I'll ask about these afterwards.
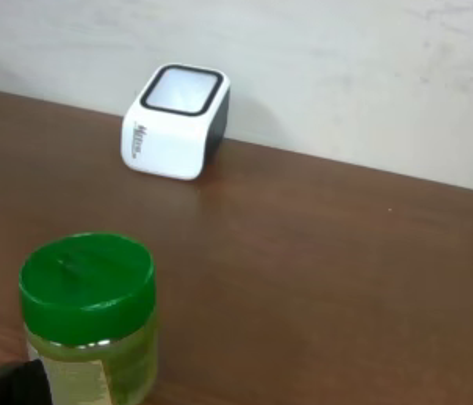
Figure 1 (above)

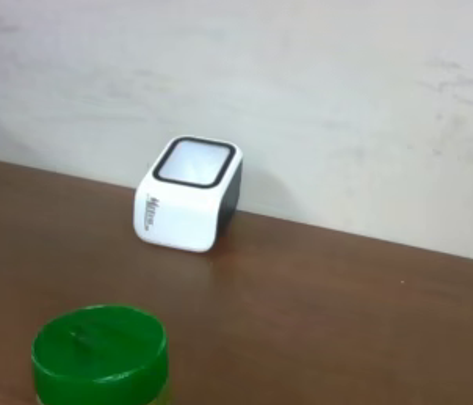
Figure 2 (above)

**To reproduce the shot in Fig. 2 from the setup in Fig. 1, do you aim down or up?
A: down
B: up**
B

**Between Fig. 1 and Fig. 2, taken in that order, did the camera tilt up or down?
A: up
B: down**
A

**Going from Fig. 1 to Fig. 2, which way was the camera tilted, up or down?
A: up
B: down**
A

